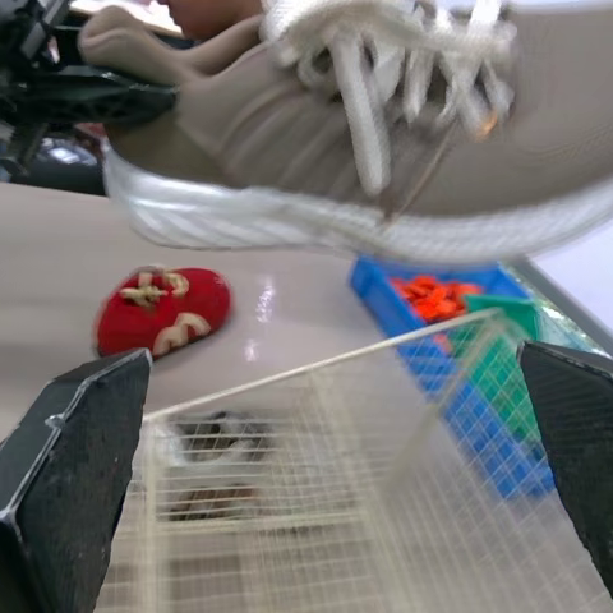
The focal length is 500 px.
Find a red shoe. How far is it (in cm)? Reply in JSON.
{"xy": [160, 312], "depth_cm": 43.7}
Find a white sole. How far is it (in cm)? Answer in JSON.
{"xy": [517, 235], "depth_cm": 18.8}
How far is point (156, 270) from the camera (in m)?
0.46
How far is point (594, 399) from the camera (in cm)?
7.6
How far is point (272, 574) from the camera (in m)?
0.33
